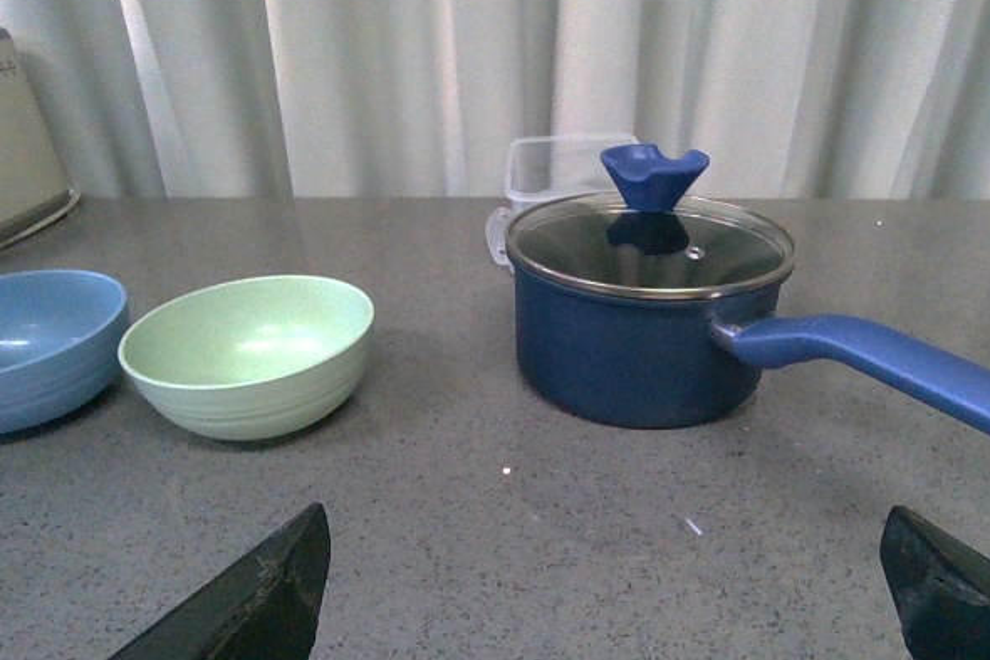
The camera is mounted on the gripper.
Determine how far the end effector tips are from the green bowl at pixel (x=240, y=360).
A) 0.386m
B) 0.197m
A)
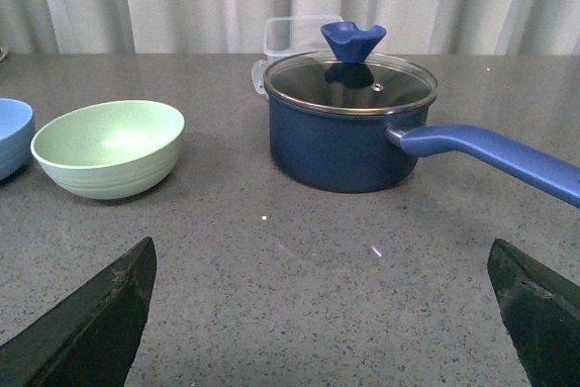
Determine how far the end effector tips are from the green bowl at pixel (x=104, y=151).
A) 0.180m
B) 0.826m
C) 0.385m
C)
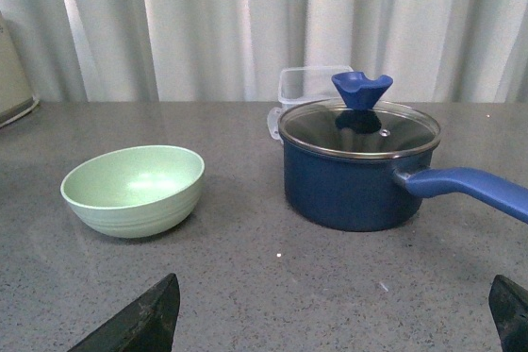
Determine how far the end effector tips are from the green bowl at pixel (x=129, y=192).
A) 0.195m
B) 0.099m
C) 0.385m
C)
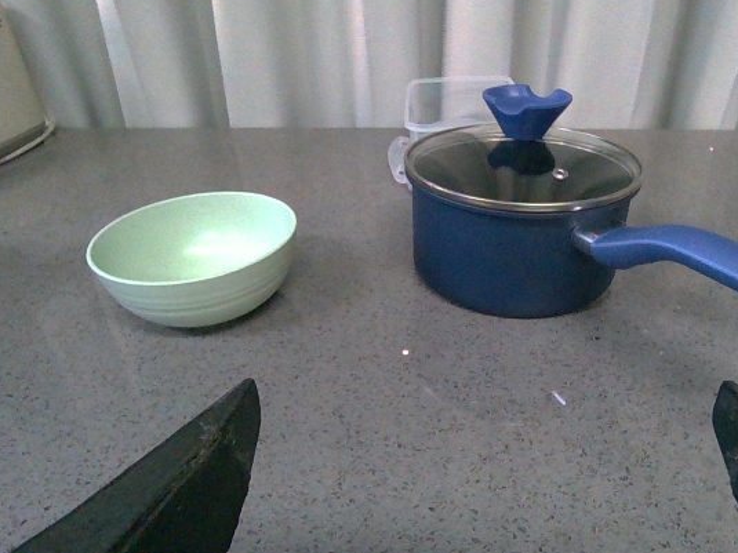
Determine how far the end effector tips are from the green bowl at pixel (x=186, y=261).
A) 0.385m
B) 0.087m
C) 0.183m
A)
